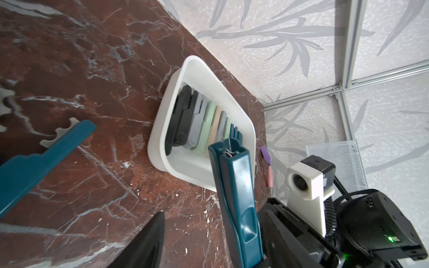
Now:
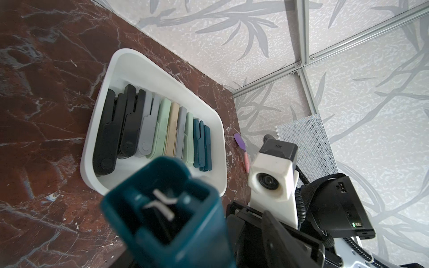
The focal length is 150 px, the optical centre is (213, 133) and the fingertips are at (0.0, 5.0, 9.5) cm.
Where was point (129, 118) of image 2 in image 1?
[185, 113]
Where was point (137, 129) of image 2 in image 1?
[189, 123]
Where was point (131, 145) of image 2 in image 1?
[183, 135]
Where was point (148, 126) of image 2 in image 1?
[196, 122]
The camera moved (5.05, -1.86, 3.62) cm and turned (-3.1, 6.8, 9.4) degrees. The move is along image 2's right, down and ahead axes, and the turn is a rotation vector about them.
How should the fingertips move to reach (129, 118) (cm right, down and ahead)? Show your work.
Match in image 1: (185, 113)
Lens distortion: small
With the camera's turn undone = (185, 113) rotated by (3.1, -6.8, -9.4) degrees = (162, 110)
Shift in x = 162 − 129 = 33 px
Pixels from centre = 162 − 213 = -51 px
Depth = (focal length × move right − pixels from centre × move ahead) ÷ shift = (150 × 5.05 − (-51) × 3.62) ÷ 33 = (757.5 − (-184.62)) ÷ 33 = 942.12 ÷ 33 = 28.5 cm
Right of the camera ≈ -15.9 cm
Down from the camera ≈ -2.5 cm
From the fingertips = (right, down, depth) − fingertips = (-15.9, -2.5, 28.5) − (0.0, 5.0, 9.5) = (-15.9, -7.5, 19.0) cm
Would the fingertips close on that exact spot? no
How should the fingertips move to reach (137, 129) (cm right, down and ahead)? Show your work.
Match in image 1: (189, 123)
Lens distortion: small
With the camera's turn undone = (189, 123) rotated by (3.1, -6.8, -9.4) degrees = (168, 120)
Shift in x = 168 − 137 = 31 px
Pixels from centre = 168 − 213 = -45 px
Depth = (focal length × move right − pixels from centre × move ahead) ÷ shift = (150 × 5.05 − (-45) × 3.62) ÷ 31 = (757.5 − (-162.9)) ÷ 31 = 920.4 ÷ 31 = 29.7 cm
Right of the camera = (x − centre x) × depth ÷ focal length = (137 − 213) × 29.7 ÷ 150 = -15.0 cm
Down from the camera = (y − centre y) × depth ÷ focal length = (129 − 133) × 29.7 ÷ 150 = -0.8 cm
From the fingertips = (right, down, depth) − fingertips = (-15.0, -0.8, 29.7) − (0.0, 5.0, 9.5) = (-15.0, -5.8, 20.2) cm
Would the fingertips close on that exact spot? no
